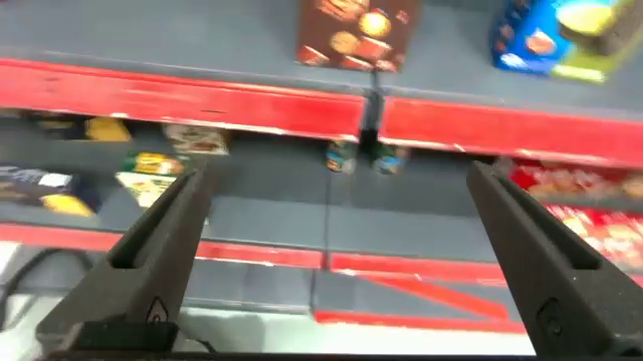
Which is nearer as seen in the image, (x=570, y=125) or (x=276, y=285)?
(x=570, y=125)

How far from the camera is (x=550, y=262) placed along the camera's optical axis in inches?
3.06

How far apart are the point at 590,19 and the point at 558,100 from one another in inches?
2.59

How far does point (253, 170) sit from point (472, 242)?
1.422 ft

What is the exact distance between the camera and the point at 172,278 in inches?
3.25

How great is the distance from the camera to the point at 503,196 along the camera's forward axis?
0.329ft

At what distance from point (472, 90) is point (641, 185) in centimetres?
60.7

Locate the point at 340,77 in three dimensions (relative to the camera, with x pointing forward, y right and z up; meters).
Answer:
(0.291, 0.018, 0.090)

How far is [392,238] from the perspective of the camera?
1.926 feet

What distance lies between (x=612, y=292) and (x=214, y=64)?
0.945 feet

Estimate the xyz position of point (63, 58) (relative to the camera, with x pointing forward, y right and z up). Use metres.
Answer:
(0.273, -0.215, 0.101)

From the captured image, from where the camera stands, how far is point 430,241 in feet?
1.941

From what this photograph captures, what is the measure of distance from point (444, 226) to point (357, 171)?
0.194 metres

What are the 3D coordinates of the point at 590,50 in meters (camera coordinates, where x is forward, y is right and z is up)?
(0.284, 0.235, 0.112)

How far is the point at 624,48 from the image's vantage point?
276mm

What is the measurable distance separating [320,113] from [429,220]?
0.394 m

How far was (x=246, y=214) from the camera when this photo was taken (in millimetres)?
593

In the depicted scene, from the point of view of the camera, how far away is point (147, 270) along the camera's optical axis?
7.1cm

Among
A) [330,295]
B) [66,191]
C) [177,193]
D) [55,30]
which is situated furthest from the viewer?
[330,295]

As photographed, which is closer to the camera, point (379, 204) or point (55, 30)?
point (55, 30)

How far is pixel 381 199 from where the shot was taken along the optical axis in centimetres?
62.6

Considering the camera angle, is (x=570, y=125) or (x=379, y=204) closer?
(x=570, y=125)

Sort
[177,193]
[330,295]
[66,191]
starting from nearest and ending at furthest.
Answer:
[177,193] < [66,191] < [330,295]
